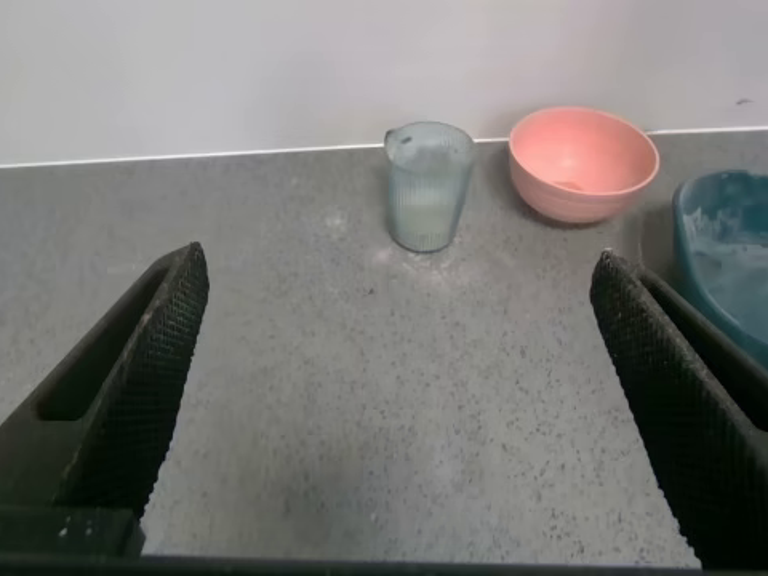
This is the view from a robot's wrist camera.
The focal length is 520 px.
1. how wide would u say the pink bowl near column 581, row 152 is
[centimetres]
14.3 cm
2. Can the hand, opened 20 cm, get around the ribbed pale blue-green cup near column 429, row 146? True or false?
True
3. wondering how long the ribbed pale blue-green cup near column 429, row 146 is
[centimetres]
12.6 cm
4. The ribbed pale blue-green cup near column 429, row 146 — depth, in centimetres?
50.8 cm
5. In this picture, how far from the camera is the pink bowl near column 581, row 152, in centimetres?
57.7 cm
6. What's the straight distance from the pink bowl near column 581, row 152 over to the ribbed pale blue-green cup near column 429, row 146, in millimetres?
194 mm
